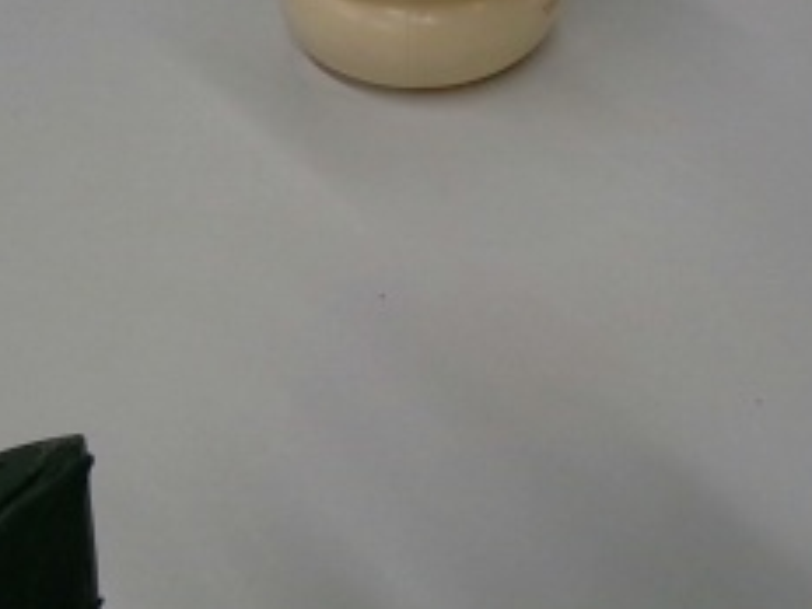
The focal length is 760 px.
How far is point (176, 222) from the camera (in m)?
0.237
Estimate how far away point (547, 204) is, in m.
0.235
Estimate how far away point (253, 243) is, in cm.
23.1
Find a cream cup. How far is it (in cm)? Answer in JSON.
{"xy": [421, 29], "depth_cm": 24.4}
